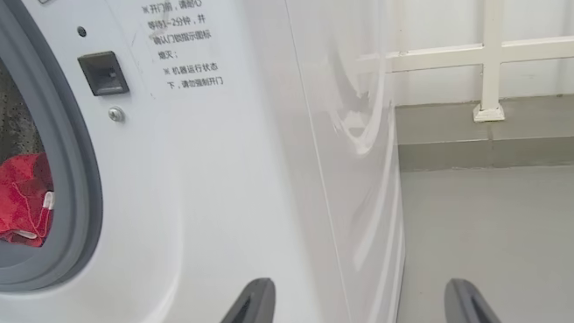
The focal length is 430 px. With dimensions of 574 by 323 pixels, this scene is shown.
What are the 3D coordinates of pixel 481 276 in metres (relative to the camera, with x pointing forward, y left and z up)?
(0.686, -0.334, -0.196)

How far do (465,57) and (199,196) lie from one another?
2.995 feet

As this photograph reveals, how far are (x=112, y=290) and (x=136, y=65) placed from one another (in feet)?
0.715

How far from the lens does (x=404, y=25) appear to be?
3.497 ft

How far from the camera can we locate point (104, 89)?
269 millimetres

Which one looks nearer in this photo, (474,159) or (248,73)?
(248,73)

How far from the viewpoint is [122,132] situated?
28.1cm

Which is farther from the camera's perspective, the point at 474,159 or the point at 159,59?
the point at 474,159

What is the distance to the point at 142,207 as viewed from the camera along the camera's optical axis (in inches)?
12.07

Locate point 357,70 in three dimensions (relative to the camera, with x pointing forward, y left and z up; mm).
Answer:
(404, -65, 83)

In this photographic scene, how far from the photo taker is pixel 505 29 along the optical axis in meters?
1.016

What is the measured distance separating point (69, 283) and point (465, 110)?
1015mm

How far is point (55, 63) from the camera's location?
27.4 cm

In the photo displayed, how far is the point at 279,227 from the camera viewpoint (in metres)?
0.255

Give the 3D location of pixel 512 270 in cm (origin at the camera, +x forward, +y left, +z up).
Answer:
(68.1, -38.8, -18.5)

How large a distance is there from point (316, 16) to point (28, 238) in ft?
1.197

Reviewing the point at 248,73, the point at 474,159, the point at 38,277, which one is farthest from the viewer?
the point at 474,159

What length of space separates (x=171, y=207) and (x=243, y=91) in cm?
10.6

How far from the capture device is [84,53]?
10.34 inches

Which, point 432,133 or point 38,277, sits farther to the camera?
point 432,133

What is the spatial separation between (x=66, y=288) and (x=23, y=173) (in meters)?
0.174

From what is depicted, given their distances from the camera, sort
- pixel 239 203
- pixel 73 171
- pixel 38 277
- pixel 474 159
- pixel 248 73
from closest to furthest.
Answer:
pixel 248 73
pixel 239 203
pixel 73 171
pixel 38 277
pixel 474 159

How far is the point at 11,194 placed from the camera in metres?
0.469
